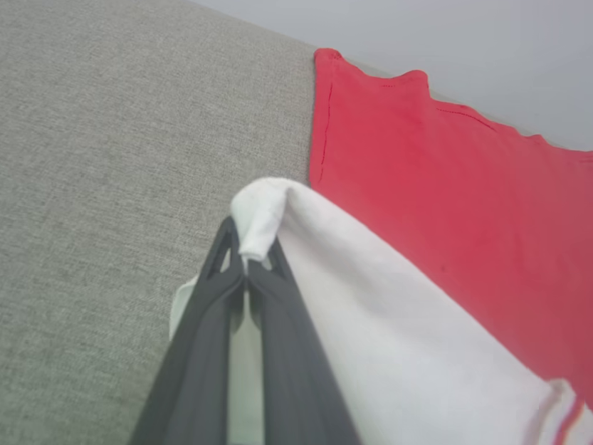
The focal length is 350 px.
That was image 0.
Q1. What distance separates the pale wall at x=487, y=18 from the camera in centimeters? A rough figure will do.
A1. ~48 cm

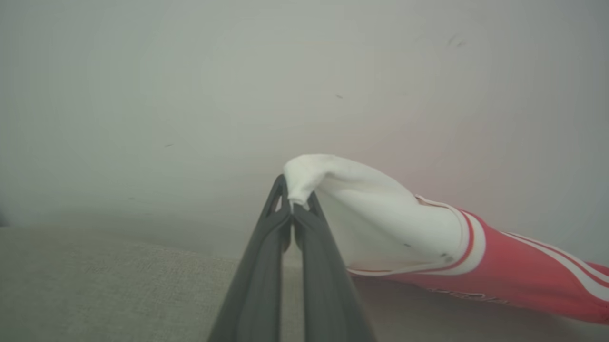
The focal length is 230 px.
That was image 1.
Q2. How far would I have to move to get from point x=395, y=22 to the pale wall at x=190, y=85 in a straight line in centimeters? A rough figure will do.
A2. ~26 cm

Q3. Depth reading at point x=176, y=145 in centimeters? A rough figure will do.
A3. ~33 cm

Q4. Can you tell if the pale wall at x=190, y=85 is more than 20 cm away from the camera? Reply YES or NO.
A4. YES

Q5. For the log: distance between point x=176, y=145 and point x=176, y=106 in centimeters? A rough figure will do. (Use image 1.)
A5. ~6 cm

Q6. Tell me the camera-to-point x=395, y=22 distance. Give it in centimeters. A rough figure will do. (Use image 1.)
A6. ~26 cm

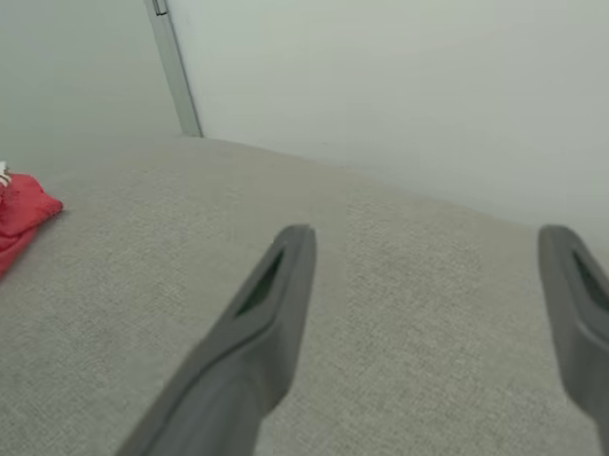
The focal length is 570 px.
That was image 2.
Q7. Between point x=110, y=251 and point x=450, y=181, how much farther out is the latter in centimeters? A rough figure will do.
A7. ~19 cm

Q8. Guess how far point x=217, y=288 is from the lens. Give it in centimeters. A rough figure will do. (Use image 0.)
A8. ~7 cm

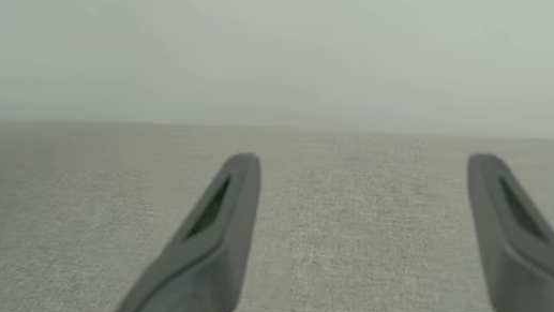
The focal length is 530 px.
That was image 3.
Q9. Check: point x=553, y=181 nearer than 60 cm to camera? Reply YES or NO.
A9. YES

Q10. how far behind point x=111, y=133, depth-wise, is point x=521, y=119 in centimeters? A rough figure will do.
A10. ~8 cm

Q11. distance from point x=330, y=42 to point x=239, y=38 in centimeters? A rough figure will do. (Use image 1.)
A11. ~11 cm

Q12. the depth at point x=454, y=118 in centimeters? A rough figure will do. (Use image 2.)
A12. ~59 cm

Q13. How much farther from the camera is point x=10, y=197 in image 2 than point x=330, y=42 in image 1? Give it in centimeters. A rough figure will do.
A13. 21 cm

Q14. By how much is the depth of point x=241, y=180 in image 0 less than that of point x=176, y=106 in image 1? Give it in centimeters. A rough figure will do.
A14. 11 cm

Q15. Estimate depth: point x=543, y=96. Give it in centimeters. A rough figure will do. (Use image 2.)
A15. ~50 cm

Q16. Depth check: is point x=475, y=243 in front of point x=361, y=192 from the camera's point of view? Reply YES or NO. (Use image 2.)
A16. YES

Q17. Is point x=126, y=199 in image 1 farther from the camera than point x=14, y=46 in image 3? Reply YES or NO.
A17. NO

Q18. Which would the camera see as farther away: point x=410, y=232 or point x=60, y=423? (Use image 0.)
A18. Point x=410, y=232

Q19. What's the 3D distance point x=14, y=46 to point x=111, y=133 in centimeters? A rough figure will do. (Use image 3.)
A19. ~28 cm

